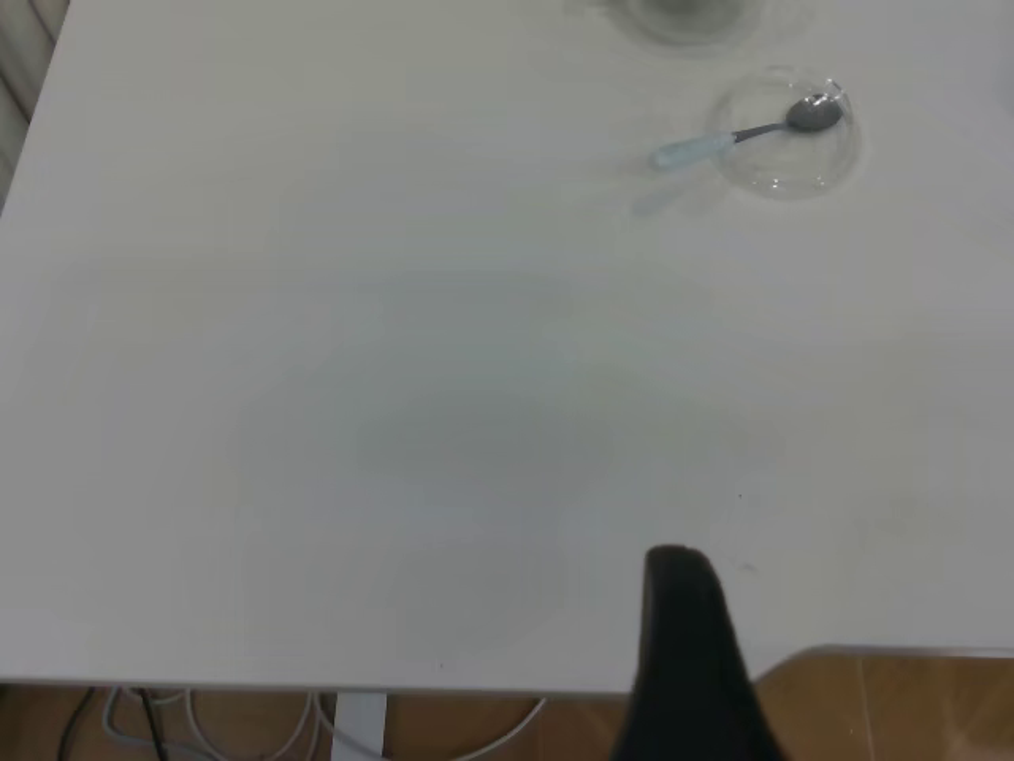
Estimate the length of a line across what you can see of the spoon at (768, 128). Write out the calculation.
Actual size ≈ 11.7 cm
Edge pixels: (656, 166), (838, 105)
Size in pixels = sqrt((838 - 656)^2 + (166 - 105)^2) = 192 px
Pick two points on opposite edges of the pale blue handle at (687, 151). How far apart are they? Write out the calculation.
Actual size ≈ 5.0 cm
Edge pixels: (651, 161), (734, 140)
Size in pixels = sqrt((734 - 651)^2 + (161 - 140)^2) = 86 px
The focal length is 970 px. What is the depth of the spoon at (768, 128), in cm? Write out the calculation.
Distance from the camera = focal length * actual size / size in pixels = 970 * 11.7 / 192 = 59.1 cm
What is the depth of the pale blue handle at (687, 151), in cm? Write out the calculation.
Distance from the camera = focal length * actual size / size in pixels = 970 * 5.0 / 86 = 56.4 cm
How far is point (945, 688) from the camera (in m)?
1.353
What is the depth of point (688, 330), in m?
0.524
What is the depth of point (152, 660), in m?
0.454
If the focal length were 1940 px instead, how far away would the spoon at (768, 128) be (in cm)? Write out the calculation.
Distance from the camera = focal length * actual size / size in pixels = 1940 * 11.7 / 192 = 118.2 cm
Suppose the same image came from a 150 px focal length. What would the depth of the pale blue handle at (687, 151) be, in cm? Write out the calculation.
Distance from the camera = focal length * actual size / size in pixels = 150 * 5.0 / 86 = 8.7 cm
